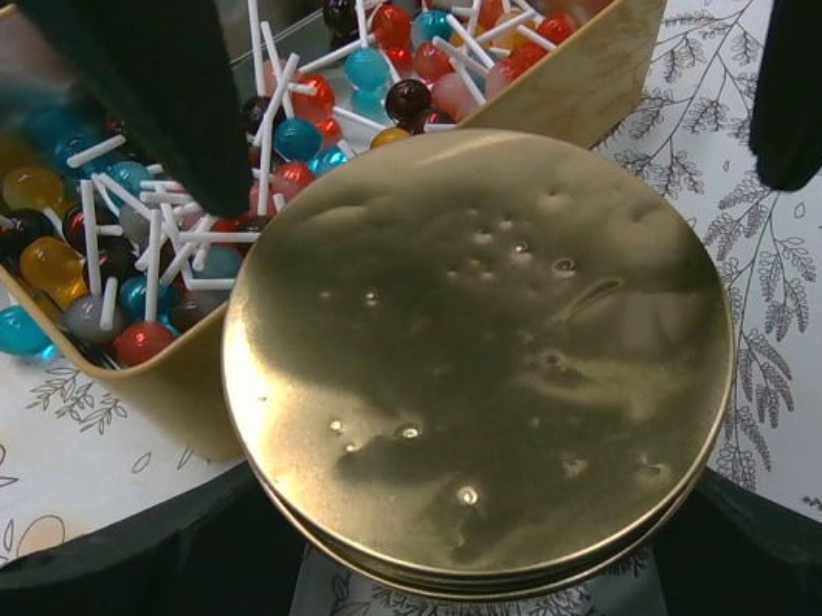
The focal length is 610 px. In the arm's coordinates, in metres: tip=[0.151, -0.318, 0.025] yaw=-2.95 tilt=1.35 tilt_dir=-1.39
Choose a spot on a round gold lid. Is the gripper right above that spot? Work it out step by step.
Round gold lid: at (478, 356)
Going straight down, the gripper lands at: (478, 451)
Error right in the picture ≈ 0.000 m
Error up in the picture ≈ -0.007 m (as if seen from straight overhead; perspective puts the point's pixel above the landing spot)
Picture right, in the arm's axes = (cos(yaw), sin(yaw)) = (cos(-2.95), sin(-2.95)) = (-0.982, -0.190)
Picture up, in the arm's axes = (-sin(yaw), cos(yaw)) = (0.190, -0.982)
Move = error right × picture right + error up × picture up = 0.000 × (-0.982, -0.190) + (-0.007) × (0.190, -0.982) = (-0.001, 0.007) m
New position = tip + move = (0.151, -0.318) + (-0.001, 0.007) = (0.150, -0.311) m
Length of the move = √((-0.001)² + 0.007²) = 0.007 m
Lined up (within 0.02 m)? 0.007 < 0.02, so yes
